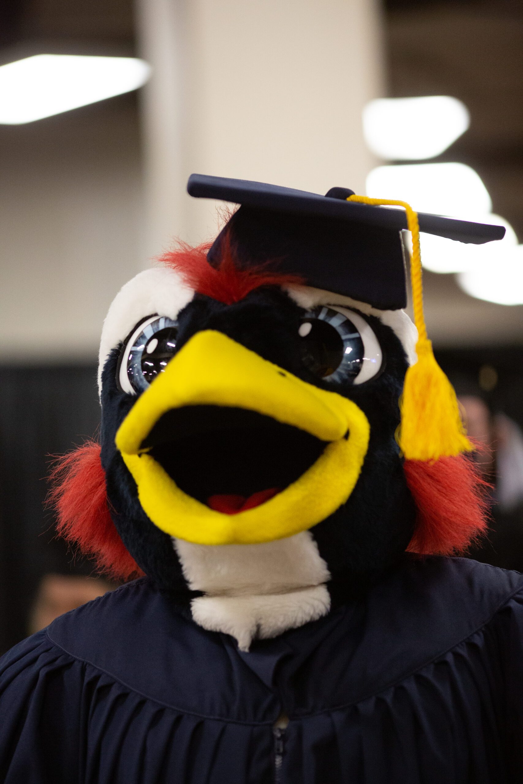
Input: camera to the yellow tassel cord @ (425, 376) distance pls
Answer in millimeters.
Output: 983 mm
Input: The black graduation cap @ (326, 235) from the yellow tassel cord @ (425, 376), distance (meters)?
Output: 0.17 m
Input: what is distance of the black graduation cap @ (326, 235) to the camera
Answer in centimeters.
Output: 104 cm
